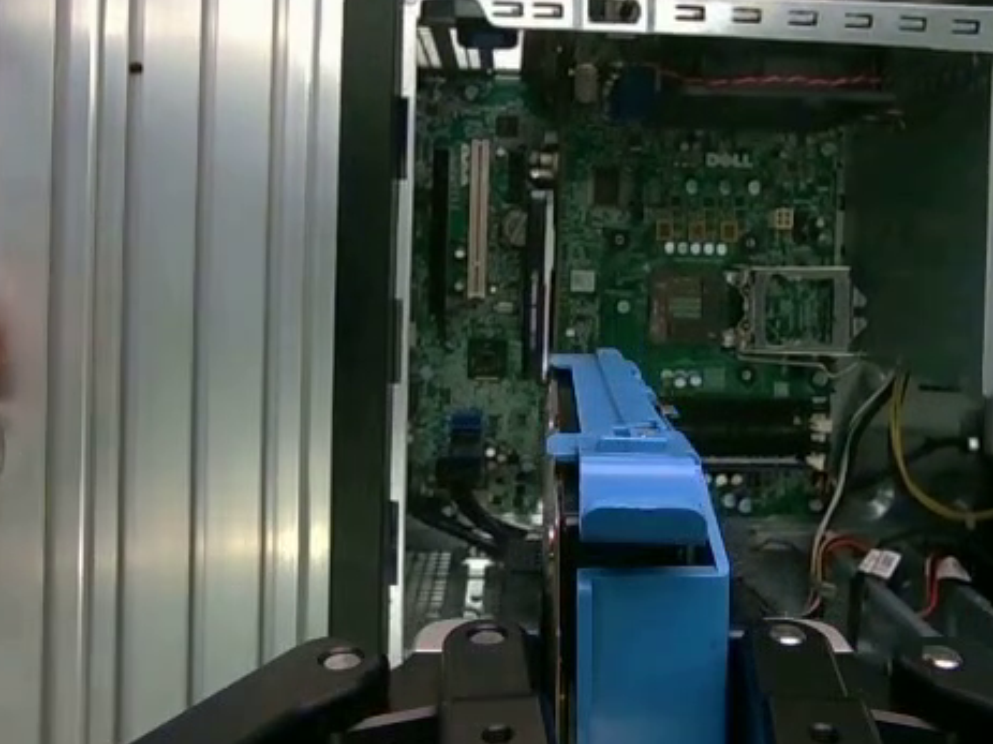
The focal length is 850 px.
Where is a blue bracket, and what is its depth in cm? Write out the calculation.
Pixel: (648, 607)
Edge pixels: (580, 561), (723, 547)
Span in the image = √((723 − 580)² + (561 − 547)²) = 144 px
Real span ≈ 2.1 cm
Distance = focal length × real span / span in the image = 850 × 2.1 / 144 = 12.4 cm
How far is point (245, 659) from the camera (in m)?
0.480
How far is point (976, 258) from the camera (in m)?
0.353
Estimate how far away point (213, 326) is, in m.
0.480
